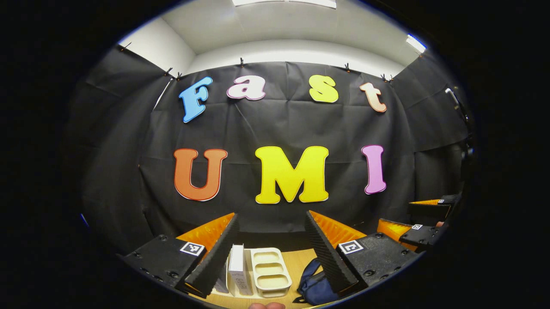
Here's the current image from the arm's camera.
[INFO] camera-to-point at 327,59 distance: 0.691 metres
[INFO] the point at 341,190 depth estimate: 0.550 metres
[INFO] the point at 263,108 minus the point at 313,236 depth: 0.515 metres
[INFO] the point at 354,110 → the point at 263,108 length: 0.485 metres
[INFO] depth to the point at 354,110: 0.605 metres
[INFO] camera range to the point at 374,210: 0.532 metres
